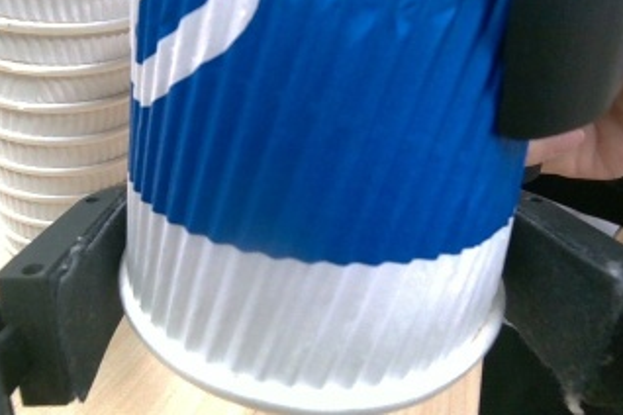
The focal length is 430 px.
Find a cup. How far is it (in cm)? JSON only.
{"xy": [326, 167], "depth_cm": 5.2}
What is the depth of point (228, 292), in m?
0.060
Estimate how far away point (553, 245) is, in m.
0.069
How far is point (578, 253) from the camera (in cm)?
6.5
